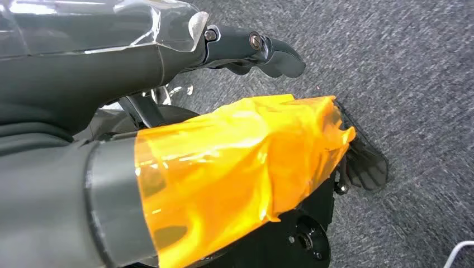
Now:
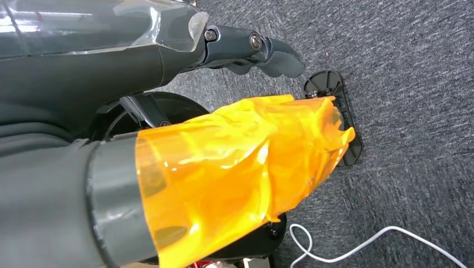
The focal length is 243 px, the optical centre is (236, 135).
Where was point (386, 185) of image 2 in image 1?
[431, 194]
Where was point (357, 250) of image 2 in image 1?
out of view
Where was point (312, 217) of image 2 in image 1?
[366, 260]
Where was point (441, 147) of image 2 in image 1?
[468, 134]
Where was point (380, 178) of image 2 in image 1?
[422, 189]
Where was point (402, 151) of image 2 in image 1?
[430, 152]
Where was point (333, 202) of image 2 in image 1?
[382, 234]
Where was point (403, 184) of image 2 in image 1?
[450, 187]
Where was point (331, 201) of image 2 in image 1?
[380, 233]
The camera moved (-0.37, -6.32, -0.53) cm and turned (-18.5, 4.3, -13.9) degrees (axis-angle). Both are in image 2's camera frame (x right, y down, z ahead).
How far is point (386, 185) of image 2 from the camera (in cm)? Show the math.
Match in image 1: (431, 194)
Lens distortion: small
Without the rotation = (431, 194) rotated by (18.5, -4.3, 13.9) degrees = (385, 153)
Disparity in y = 153 - 185 = -32 px
Pixels from centre = 153 - 135 = 18 px
Depth = (focal length * move down - pixels from centre * move ahead) / disparity = (243 * (-6.32) - 18 * (-0.53)) / (-32) = (-1535.76 - (-9.54)) / (-32) = -1526.22 / (-32) = 47.7 cm
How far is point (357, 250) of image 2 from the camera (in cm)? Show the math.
Match in image 1: out of view, so can't triangulate
Depth by eye: about 55.1 cm
